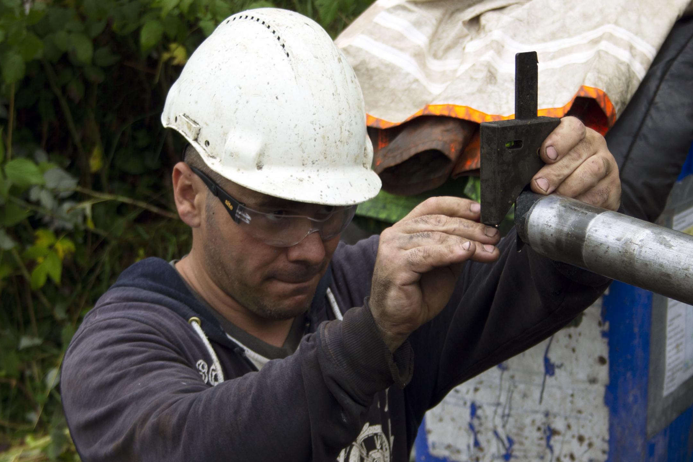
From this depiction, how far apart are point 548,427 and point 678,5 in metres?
1.14

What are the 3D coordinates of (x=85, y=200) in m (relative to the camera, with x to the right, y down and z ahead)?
(-1.25, -0.15, 4.38)

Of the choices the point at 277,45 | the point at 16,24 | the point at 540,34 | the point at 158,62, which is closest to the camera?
the point at 277,45

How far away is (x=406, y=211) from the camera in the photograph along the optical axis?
2360 millimetres

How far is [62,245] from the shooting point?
3.95m

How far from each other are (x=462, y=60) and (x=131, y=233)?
7.65 ft

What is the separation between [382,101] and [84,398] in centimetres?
121

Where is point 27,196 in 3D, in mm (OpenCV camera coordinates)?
(-1431, -153, 4099)

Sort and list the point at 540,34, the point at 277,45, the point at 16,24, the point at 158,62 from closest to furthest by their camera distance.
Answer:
the point at 277,45
the point at 540,34
the point at 16,24
the point at 158,62

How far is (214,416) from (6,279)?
330cm

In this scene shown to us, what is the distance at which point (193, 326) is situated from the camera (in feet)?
5.58

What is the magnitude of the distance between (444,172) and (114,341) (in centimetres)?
100

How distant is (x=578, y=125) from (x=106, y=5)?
2772mm

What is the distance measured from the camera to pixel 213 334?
172 centimetres

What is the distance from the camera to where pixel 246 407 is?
1254 mm

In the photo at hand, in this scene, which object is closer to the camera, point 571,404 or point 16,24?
point 571,404

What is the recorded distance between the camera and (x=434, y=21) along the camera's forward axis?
2.56m

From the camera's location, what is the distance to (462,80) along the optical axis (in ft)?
7.56

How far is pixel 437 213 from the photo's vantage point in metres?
1.39

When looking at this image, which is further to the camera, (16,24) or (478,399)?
(16,24)

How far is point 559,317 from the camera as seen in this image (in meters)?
1.68

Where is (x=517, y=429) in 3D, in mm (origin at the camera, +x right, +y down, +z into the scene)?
(467, 543, 2483)

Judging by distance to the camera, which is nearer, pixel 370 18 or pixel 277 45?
pixel 277 45
